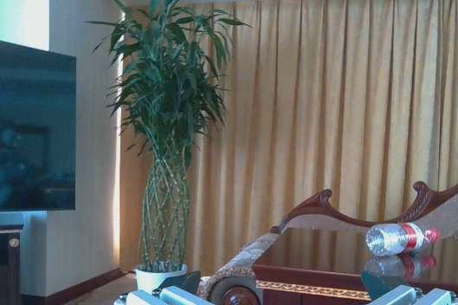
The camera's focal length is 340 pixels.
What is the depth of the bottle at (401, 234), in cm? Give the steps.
Physical size ~ 6.1 cm
Endpoints: (401, 223), (402, 252)
Size in the image = sqrt((402 - 401)**2 + (252 - 223)**2) = 29 px
Distance from the camera = focal length * physical size / size in the image = 340 * 6.1 / 29 = 71.5 cm
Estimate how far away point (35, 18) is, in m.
2.171
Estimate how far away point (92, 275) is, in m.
2.697
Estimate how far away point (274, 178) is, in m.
2.753
